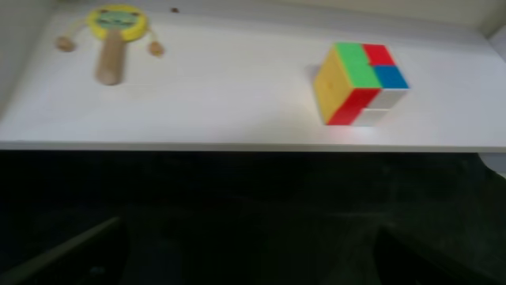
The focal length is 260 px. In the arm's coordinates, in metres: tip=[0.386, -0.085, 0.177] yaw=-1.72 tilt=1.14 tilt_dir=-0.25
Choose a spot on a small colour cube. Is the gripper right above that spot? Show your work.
Small colour cube: at (360, 85)
Going straight down, the gripper lands at: (227, 263)
Error right in the picture ~ 0.089 m
Error up in the picture ~ 0.124 m
Picture right, in the arm's axes = (cos(yaw), sin(yaw)) = (cos(-1.72), sin(-1.72)) = (-0.149, -0.989)
Picture up, in the arm's axes = (-sin(yaw), cos(yaw)) = (0.989, -0.149)
Move = error right * picture right + error up * picture up = 0.089 * (-0.149, -0.989) + 0.124 * (0.989, -0.149) = (0.109, -0.106) m
New position = tip + move = (0.386, -0.085) + (0.109, -0.106) = (0.495, -0.191) m
Length of the move = sqrt(0.109**2 + (-0.106)**2) = 0.152 m
Lined up (within 0.02 m)? 0.152 >= 0.02, so no
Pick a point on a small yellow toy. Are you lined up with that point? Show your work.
Small yellow toy: at (116, 22)
Going straight down, the gripper lands at: (227, 263)
Error right in the picture ~ -0.141 m
Error up in the picture ~ 0.216 m
Picture right, in the arm's axes = (cos(yaw), sin(yaw)) = (cos(-1.72), sin(-1.72)) = (-0.149, -0.989)
Picture up, in the arm's axes = (-sin(yaw), cos(yaw)) = (0.989, -0.149)
Move = error right * picture right + error up * picture up = -0.141 * (-0.149, -0.989) + 0.216 * (0.989, -0.149) = (0.235, 0.107) m
New position = tip + move = (0.386, -0.085) + (0.235, 0.107) = (0.621, 0.022) m
Length of the move = sqrt(0.235**2 + 0.107**2) = 0.258 m
Lined up (within 0.02 m)? 0.258 >= 0.02, so no
